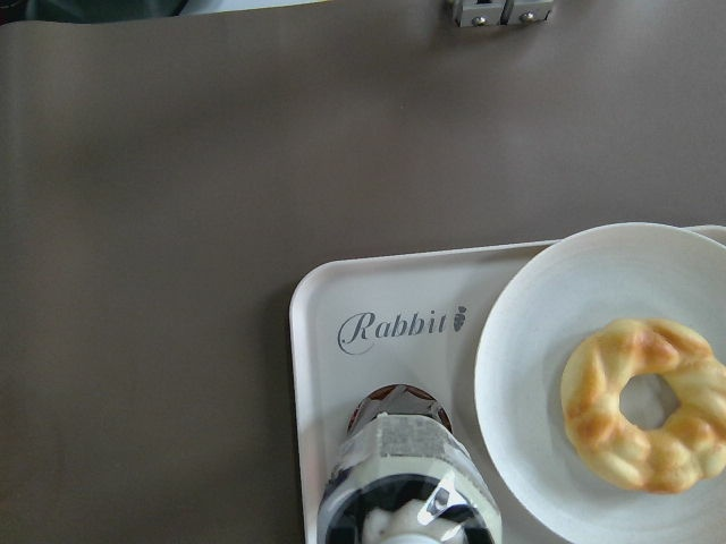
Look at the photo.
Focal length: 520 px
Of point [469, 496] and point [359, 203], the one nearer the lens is point [469, 496].
